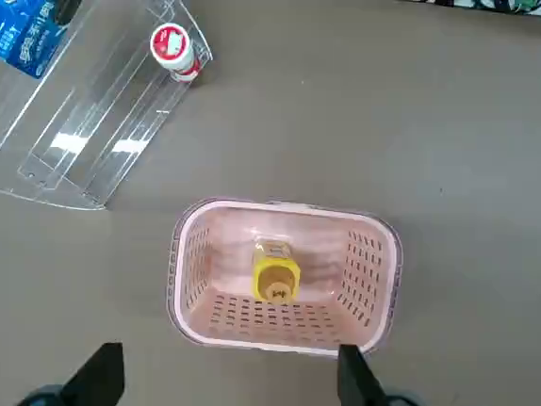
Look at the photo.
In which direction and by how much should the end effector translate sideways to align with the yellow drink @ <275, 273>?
3.2cm to the right

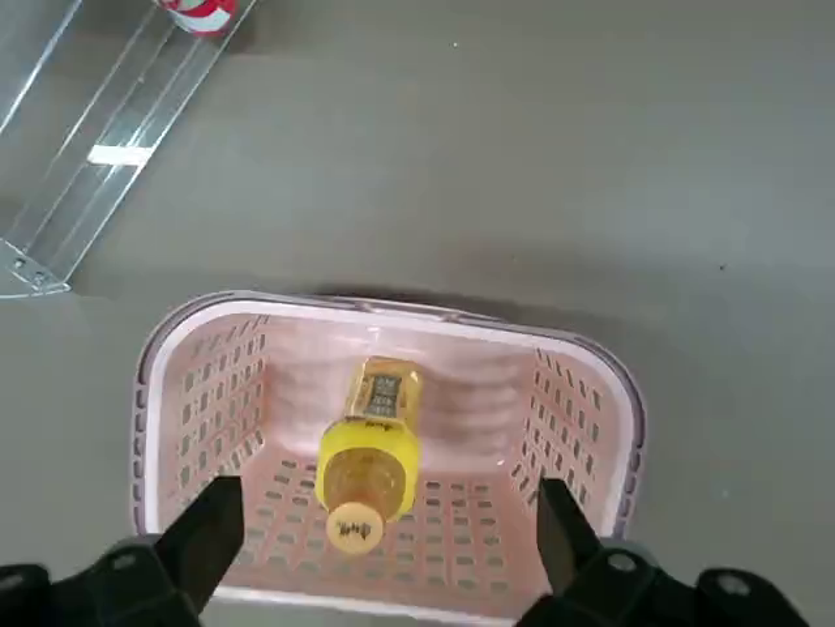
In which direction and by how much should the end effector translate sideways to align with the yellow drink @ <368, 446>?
2.3cm to the left

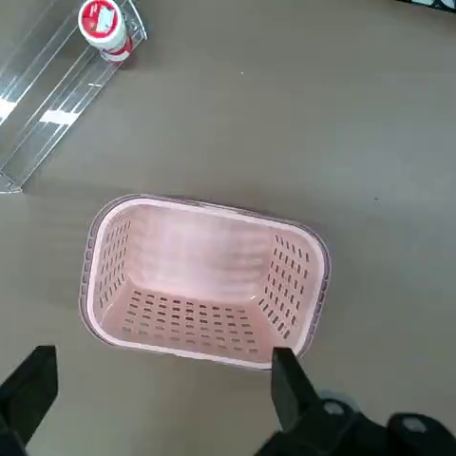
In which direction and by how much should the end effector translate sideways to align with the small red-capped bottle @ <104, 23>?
9.7cm to the left

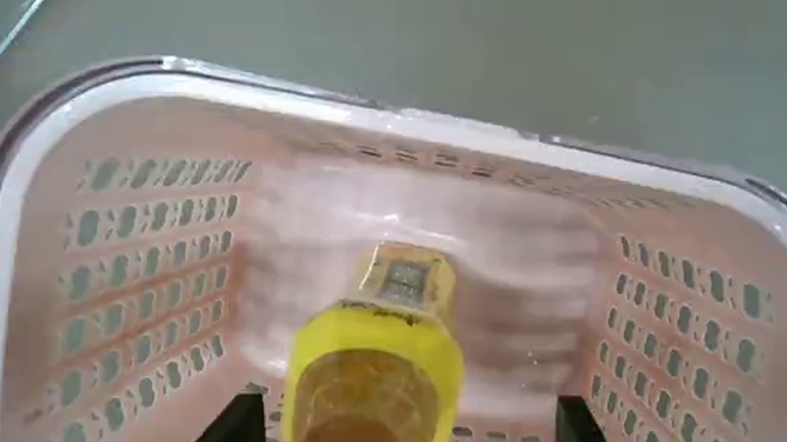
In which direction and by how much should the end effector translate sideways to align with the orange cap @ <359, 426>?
1.4cm to the left

